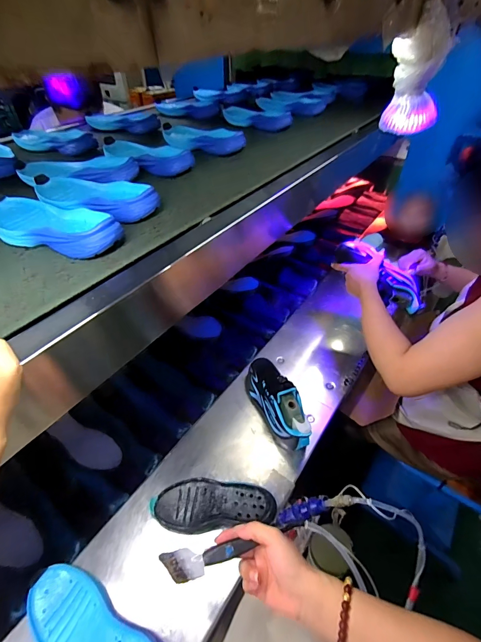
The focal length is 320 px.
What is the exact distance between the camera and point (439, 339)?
52.3cm

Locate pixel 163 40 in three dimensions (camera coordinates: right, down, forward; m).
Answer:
(-0.044, -0.158, 0.182)

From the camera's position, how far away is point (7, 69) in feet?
0.449

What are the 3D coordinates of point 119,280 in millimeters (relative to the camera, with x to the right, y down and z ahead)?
(-153, -51, 409)

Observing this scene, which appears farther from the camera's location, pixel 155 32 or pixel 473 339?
pixel 473 339

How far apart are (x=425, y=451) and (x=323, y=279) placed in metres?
0.580

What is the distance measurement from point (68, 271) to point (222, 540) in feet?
1.287

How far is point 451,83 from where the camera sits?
1006 millimetres

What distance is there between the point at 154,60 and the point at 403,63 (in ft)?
1.765

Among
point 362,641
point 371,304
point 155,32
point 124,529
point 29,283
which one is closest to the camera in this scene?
point 155,32

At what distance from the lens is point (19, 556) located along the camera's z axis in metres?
0.529

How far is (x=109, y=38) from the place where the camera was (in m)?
0.159

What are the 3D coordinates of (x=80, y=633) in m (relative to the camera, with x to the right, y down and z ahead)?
(-0.222, 0.431, 0.447)

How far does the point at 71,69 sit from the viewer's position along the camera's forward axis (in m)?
0.154

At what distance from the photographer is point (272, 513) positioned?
0.545m

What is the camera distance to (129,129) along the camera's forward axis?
86.5 cm

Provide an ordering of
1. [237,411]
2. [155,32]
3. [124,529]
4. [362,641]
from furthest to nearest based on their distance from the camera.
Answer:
1. [237,411]
2. [124,529]
3. [362,641]
4. [155,32]

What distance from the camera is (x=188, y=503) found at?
57.1 cm

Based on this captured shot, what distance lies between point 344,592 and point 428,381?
34.0 centimetres

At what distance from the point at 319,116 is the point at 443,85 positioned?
1.371ft

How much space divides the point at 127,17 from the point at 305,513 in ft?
1.861

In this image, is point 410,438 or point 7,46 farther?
point 410,438

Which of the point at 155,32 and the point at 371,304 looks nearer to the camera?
the point at 155,32
